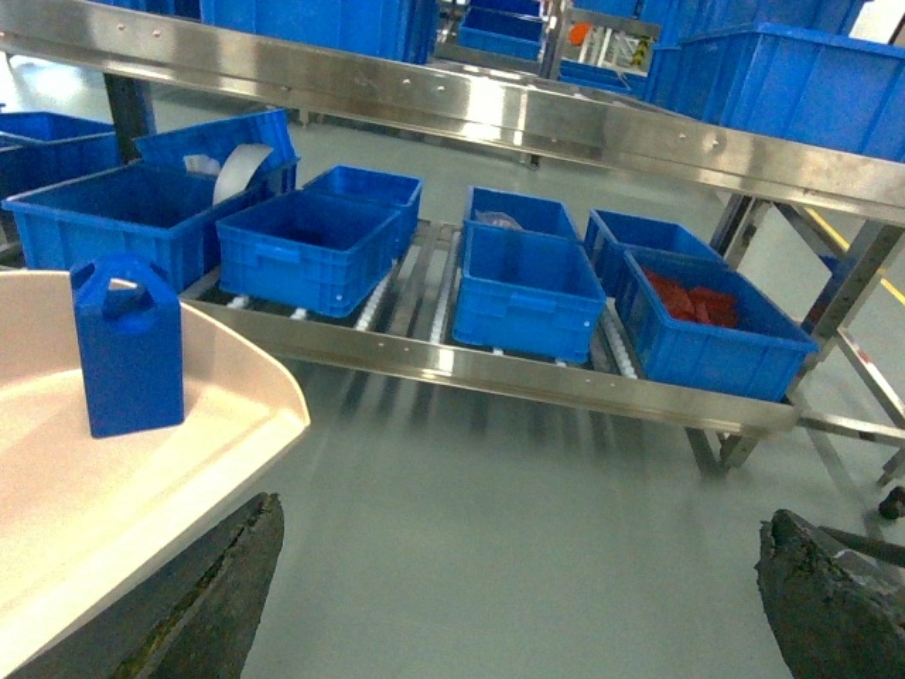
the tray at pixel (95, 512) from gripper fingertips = 23.3 cm.
